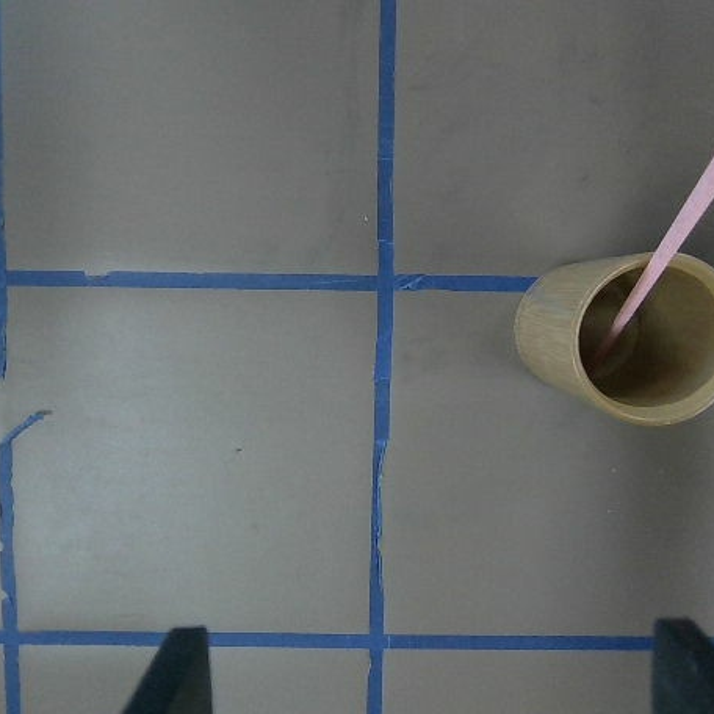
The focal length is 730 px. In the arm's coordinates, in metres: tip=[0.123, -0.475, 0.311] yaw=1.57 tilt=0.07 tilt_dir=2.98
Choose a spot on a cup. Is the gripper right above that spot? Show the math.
Cup: at (674, 360)
Where the gripper would land: (387, 444)
Offset right in the picture ≈ 0.157 m
Offset up in the picture ≈ 0.052 m
Picture right, in the arm's axes = (cos(yaw), sin(yaw)) = (cos(1.57), sin(1.57)) = (0.001, 1.000)
Picture up, in the arm's axes = (-sin(yaw), cos(yaw)) = (-1.000, 0.001)
Move = offset right × picture right + offset up × picture up = 0.157 × (0.001, 1.000) + 0.052 × (-1.000, 0.001) = (-0.052, 0.157) m
Goal = tip + move = (0.123, -0.475) + (-0.052, 0.157) = (0.071, -0.318) m
Length of the move = √((-0.052)² + 0.157²) = 0.165 m
Lined up (within 0.02 m)? 0.165 ≥ 0.02, so no
